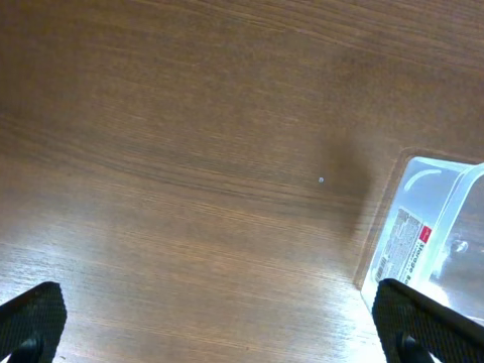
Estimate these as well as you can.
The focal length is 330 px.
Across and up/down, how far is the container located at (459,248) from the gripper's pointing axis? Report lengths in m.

right by 0.253 metres / down by 0.143 metres

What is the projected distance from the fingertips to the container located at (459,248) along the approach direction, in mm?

around 208 millimetres

